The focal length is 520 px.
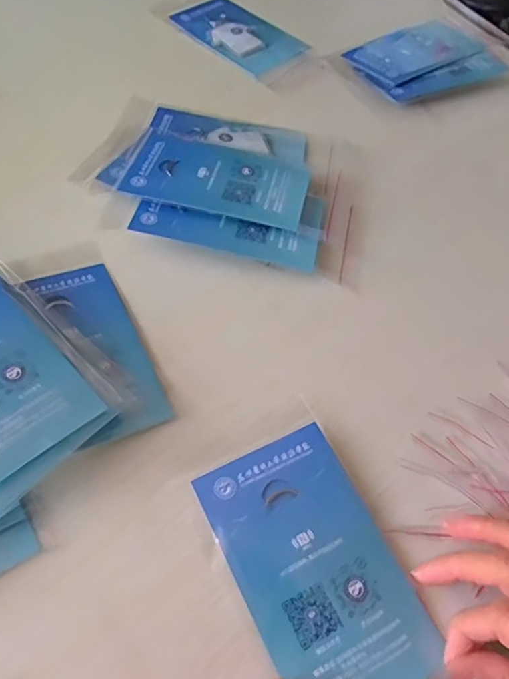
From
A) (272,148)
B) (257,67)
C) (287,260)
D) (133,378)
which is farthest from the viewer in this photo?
(257,67)

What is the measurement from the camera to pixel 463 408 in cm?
32.2

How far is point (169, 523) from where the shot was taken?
27.7cm

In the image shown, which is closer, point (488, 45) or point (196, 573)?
point (196, 573)

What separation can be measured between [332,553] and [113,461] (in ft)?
0.43

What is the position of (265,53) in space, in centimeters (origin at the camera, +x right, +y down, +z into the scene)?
(1.2, -29.5, 53.8)

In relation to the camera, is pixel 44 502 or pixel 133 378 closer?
pixel 44 502

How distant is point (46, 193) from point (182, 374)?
196 millimetres

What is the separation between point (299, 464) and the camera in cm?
29.3

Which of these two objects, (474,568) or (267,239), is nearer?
(474,568)

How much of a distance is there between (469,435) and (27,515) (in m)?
0.26

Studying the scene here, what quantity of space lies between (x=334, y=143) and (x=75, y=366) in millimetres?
294

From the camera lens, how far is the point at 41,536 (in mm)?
276

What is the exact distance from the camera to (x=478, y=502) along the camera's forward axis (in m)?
0.29

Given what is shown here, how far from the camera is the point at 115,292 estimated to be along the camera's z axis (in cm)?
35.8

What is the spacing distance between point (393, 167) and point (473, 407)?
22.9 cm

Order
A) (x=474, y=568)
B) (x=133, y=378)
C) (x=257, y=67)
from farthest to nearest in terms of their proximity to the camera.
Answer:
(x=257, y=67) → (x=133, y=378) → (x=474, y=568)

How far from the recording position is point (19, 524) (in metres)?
0.28

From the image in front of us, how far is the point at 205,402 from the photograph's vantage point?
322 mm

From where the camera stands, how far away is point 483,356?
345 millimetres

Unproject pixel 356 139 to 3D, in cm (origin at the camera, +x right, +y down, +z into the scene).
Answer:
(9.0, -17.6, 46.0)

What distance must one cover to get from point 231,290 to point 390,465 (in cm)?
15.5

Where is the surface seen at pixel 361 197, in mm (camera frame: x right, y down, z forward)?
(87, -115, 423)
